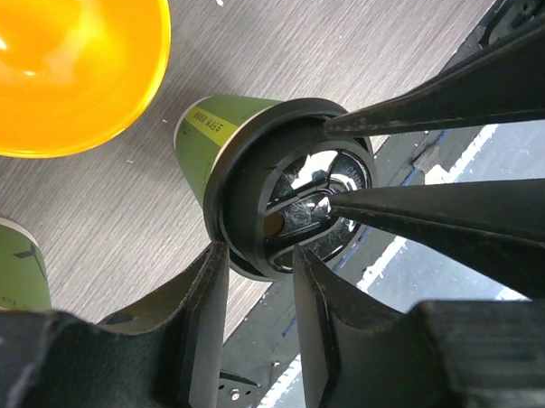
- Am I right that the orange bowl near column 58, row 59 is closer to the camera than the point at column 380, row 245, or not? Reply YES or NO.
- YES
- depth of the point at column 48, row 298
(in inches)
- 7 inches
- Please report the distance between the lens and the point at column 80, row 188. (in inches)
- 9 inches
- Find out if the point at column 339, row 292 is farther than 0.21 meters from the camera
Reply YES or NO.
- NO
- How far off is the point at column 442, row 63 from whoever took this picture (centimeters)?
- 33 centimeters
